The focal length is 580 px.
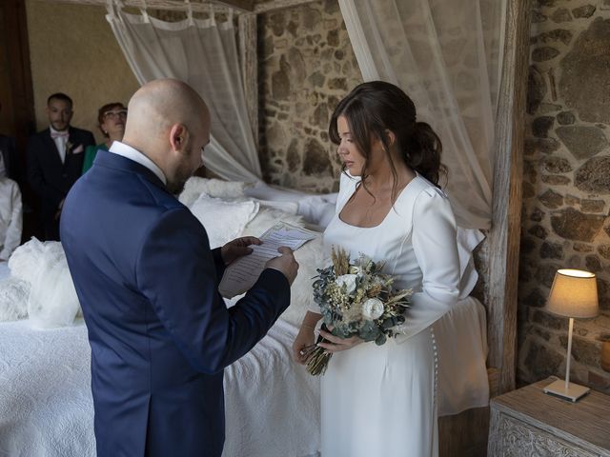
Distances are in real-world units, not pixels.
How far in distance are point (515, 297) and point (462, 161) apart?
0.78 meters

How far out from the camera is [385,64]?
95.0 inches

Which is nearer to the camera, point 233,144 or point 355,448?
point 355,448

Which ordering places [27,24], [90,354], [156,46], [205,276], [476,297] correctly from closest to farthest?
[205,276]
[90,354]
[476,297]
[156,46]
[27,24]

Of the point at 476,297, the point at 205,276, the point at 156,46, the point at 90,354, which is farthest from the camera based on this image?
the point at 156,46

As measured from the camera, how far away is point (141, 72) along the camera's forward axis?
3.94 metres

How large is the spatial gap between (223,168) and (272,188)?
45 centimetres

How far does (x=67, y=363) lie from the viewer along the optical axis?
219 cm

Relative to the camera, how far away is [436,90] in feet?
8.30

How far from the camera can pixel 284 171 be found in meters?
4.78

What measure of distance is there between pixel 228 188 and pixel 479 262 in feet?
5.89

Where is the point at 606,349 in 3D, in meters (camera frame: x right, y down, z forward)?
(1.41, 0.57, 2.74)

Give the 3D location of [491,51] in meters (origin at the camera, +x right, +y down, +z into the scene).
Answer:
(0.84, -0.80, 2.64)

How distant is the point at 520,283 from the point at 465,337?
1.72 ft

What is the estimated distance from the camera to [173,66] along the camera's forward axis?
4117 millimetres

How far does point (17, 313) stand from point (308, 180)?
95.3 inches

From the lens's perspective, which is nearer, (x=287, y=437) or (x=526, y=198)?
(x=287, y=437)

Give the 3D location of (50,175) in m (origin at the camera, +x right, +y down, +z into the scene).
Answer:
(-2.09, -0.44, 4.81)

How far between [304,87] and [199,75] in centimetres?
78

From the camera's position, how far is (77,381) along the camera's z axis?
208 centimetres

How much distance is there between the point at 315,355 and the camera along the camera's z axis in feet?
6.10

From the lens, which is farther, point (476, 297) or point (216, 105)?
point (216, 105)

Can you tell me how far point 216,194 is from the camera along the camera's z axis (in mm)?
3998
